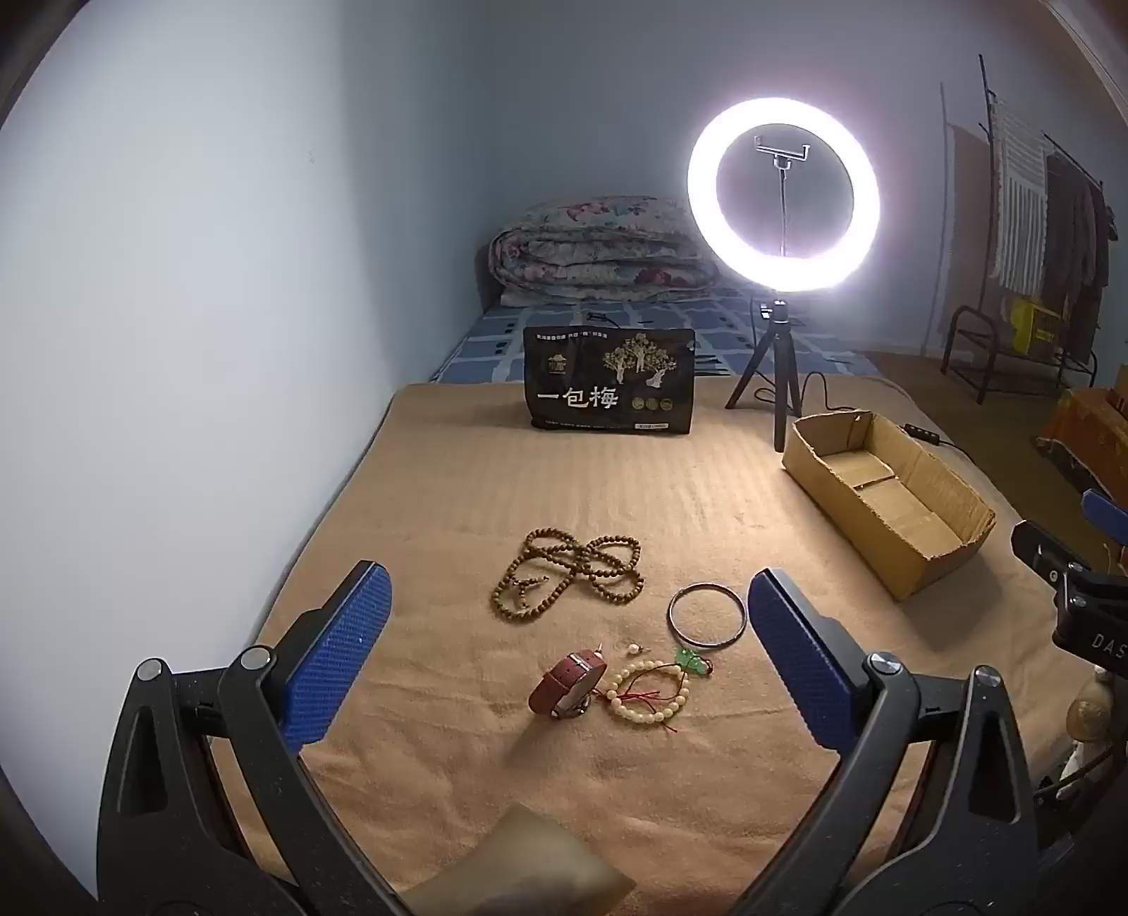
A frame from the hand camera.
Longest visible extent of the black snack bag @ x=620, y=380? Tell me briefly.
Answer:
Roughly 23.2 cm at its longest.
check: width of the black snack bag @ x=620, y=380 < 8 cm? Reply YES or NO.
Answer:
NO.
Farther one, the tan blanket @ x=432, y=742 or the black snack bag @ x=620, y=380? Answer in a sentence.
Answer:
The black snack bag is the more distant one.
